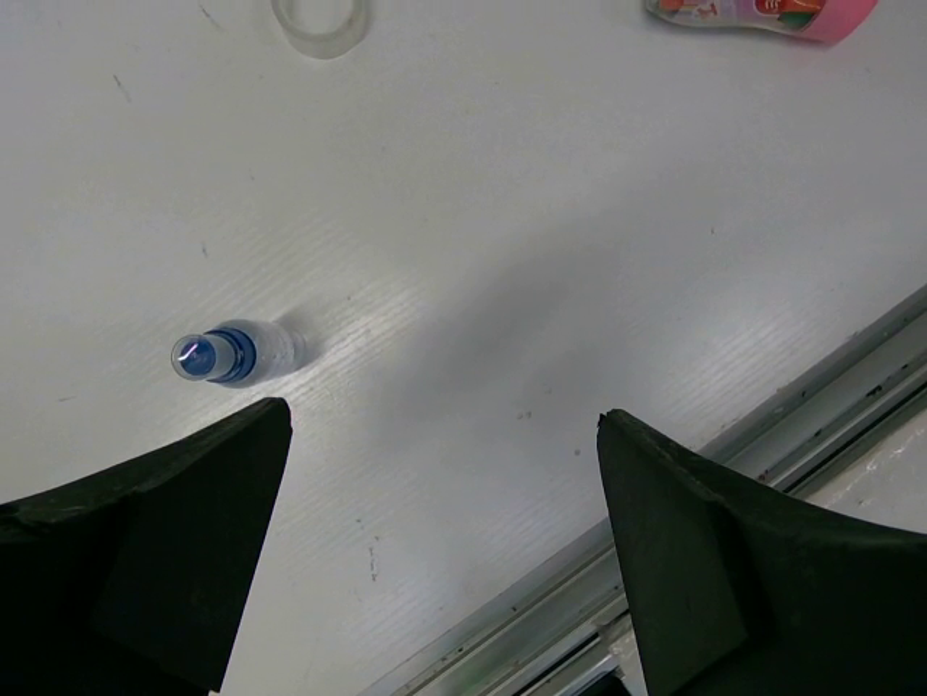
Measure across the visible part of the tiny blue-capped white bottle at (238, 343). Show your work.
Physical size ≈ 2.9 cm
Edges: (238, 319), (238, 387)
Apparent size = 387 - 319 = 68 px
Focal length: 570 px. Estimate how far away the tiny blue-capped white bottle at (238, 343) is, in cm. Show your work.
Depth = focal length * physical size / apparent size = 570 * 2.9 / 68 = 24.3 cm
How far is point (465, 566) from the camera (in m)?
0.346
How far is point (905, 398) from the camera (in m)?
0.372
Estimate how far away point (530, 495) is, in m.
0.348
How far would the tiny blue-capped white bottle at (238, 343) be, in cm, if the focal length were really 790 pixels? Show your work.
Depth = focal length * physical size / apparent size = 790 * 2.9 / 68 = 33.7 cm
